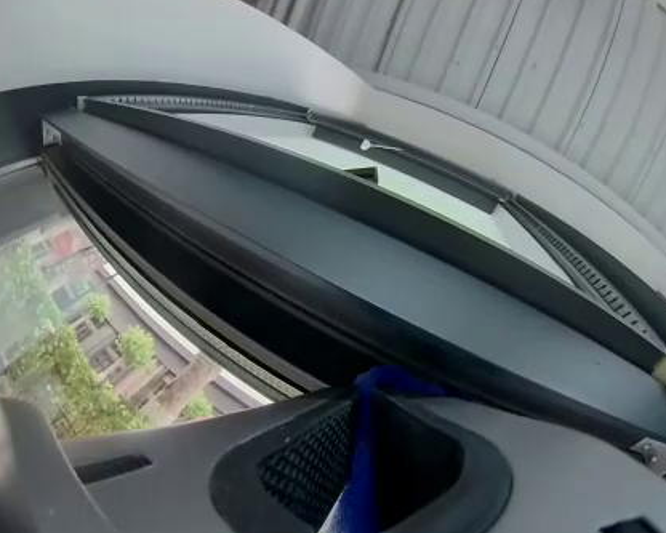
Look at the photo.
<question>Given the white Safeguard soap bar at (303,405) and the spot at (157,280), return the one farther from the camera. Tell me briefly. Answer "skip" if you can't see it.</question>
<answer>skip</answer>
